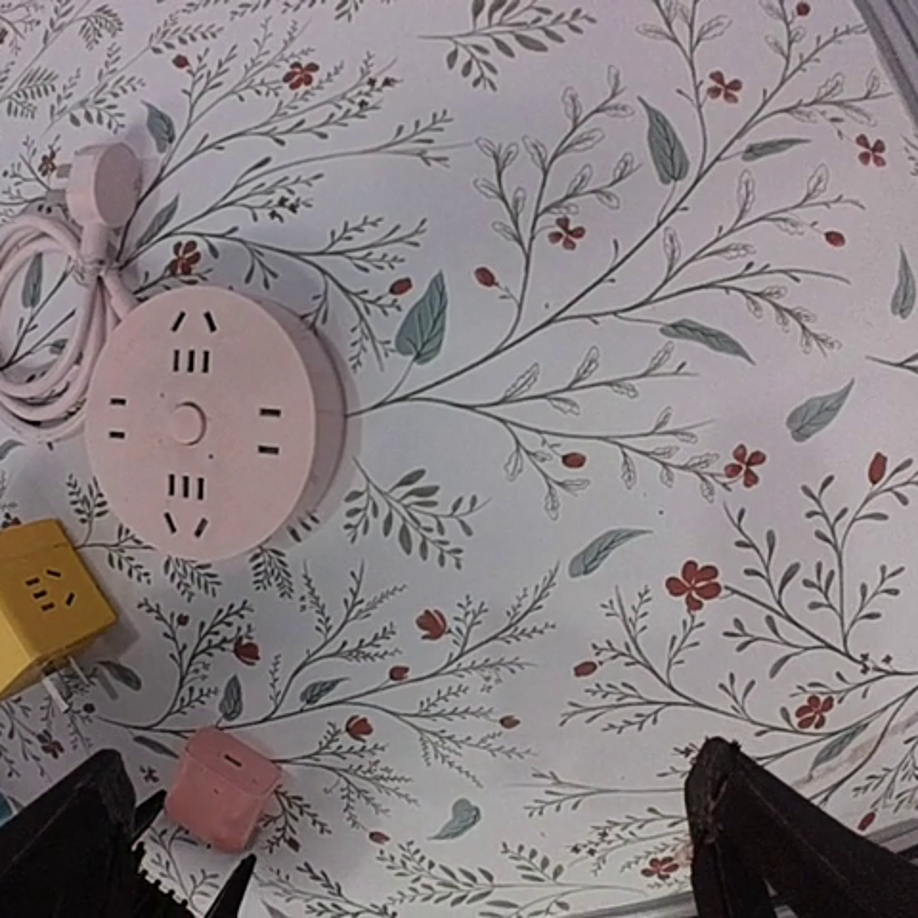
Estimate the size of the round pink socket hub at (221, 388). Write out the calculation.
Physical span ≈ 9.8 cm
Opposite edges: (188, 558), (241, 292)
Apparent span = √((241 - 188)² + (558 - 292)²) = 271 px
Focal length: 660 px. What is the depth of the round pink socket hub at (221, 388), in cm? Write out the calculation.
Distance = focal length · physical span / apparent span = 660 · 9.8 / 271 = 23.9 cm
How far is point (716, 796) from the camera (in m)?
0.083
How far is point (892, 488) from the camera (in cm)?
19.4
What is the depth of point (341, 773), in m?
0.256
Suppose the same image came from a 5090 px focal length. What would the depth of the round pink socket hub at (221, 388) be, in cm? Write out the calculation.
Distance = focal length · physical span / apparent span = 5090 · 9.8 / 271 = 184.1 cm
